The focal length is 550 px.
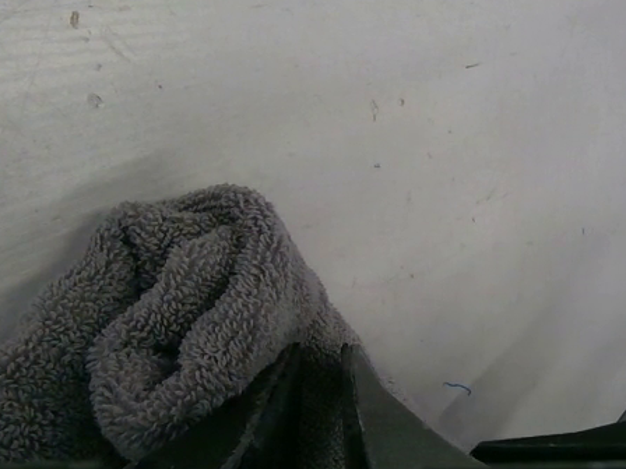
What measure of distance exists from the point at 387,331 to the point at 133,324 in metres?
0.116

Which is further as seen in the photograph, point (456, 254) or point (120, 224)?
point (456, 254)

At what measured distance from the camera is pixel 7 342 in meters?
0.122

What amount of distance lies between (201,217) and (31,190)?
1.57 inches

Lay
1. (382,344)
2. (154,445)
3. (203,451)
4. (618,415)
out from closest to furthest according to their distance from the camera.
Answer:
(203,451) → (154,445) → (382,344) → (618,415)

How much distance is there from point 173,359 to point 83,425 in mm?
27

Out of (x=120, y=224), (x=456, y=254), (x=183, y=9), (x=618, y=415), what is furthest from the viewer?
(x=618, y=415)

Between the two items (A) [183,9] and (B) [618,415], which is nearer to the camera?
(A) [183,9]

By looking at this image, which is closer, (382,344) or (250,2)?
(250,2)

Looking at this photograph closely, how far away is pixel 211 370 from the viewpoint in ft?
0.369

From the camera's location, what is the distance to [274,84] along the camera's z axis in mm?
171

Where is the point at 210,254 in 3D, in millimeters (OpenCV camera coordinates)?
(-23, 5, 125)

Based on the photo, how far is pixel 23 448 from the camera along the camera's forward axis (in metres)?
0.118

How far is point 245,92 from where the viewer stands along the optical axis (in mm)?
165

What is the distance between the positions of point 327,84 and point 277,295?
0.087 m

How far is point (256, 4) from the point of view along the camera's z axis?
0.165 m

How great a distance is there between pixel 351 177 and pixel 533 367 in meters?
0.172

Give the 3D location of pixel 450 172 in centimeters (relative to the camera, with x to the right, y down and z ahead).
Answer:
(5.8, -2.6, 22.9)

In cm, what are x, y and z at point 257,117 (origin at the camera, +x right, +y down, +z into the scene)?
(-1.6, -3.5, 16.8)

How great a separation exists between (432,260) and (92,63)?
0.478 feet

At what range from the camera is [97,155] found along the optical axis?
140mm

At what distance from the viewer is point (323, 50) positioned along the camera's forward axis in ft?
0.594

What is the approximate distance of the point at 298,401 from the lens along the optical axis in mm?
130
